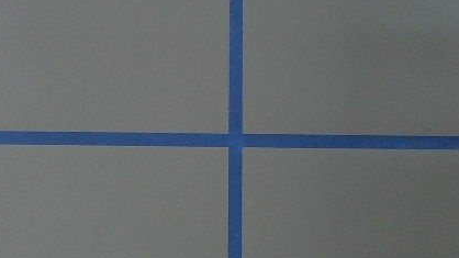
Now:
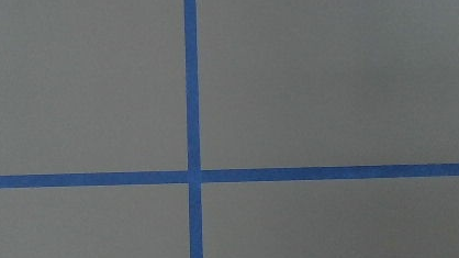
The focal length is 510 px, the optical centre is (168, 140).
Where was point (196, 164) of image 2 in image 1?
[237, 127]
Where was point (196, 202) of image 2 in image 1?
[236, 168]
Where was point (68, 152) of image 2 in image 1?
[101, 109]
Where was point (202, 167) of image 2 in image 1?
[244, 130]
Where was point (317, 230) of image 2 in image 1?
[365, 201]
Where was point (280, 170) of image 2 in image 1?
[328, 137]
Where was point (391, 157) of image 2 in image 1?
[448, 127]
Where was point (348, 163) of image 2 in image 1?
[401, 131]
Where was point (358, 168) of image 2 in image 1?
[412, 138]
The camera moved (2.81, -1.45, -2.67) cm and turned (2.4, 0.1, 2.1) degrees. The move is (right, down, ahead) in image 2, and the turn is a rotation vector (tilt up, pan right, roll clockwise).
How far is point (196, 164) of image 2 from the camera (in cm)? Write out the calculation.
Match in image 1: (237, 127)
Lens distortion: small
Corrected for the turn = (237, 127) rotated by (-2.4, -0.1, -2.1) degrees = (236, 146)
Disparity in x = 236 − 196 = 40 px
Pixels from centre = 236 − 168 = 68 px
Depth = (focal length × move right − pixels from centre × move ahead) ÷ disparity = (510 × 2.81 − 68 × (-2.67)) ÷ 40 = (1433.1 − (-181.56)) ÷ 40 = 1614.66 ÷ 40 = 40.4 cm
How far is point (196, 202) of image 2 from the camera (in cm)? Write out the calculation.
Match in image 1: (236, 168)
Lens distortion: small
Corrected for the turn = (236, 168) rotated by (-2.4, -0.1, -2.1) degrees = (237, 187)
Disparity in x = 237 − 196 = 41 px
Pixels from centre = 237 − 168 = 69 px
Depth = (focal length × move right − pixels from centre × move ahead) ÷ disparity = (510 × 2.81 − 69 × (-2.67)) ÷ 41 = (1433.1 − (-184.23)) ÷ 41 = 1617.33 ÷ 41 = 39.4 cm
